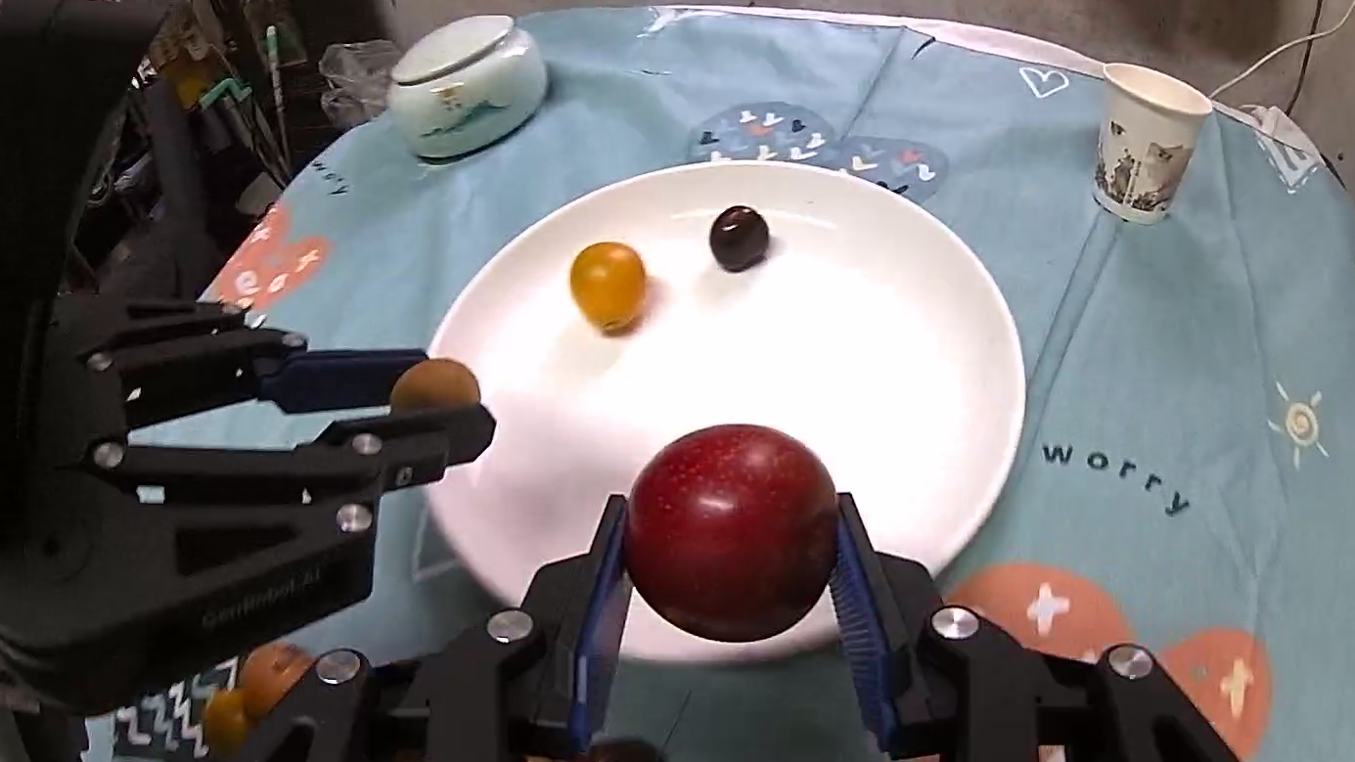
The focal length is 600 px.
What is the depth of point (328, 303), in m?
0.335
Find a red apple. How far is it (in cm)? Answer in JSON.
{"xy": [734, 533], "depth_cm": 9.4}
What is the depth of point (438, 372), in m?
0.159
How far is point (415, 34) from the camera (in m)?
1.232
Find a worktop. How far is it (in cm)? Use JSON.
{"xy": [1233, 406], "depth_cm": 21.3}
